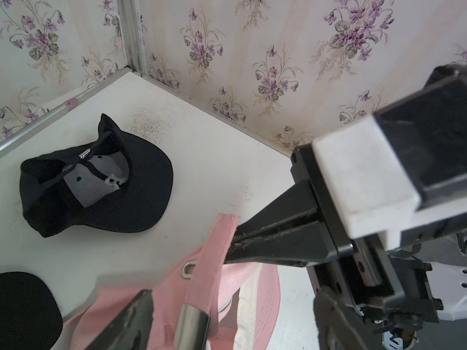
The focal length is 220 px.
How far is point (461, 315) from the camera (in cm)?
28.9
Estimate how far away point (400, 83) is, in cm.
45.7
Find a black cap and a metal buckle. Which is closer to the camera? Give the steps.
Black cap: at (101, 184), depth ≈ 43.1 cm
Metal buckle: at (192, 326), depth ≈ 11.5 cm
Comparison: 11.5 < 43.1
Answer: metal buckle
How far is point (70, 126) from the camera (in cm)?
50.7
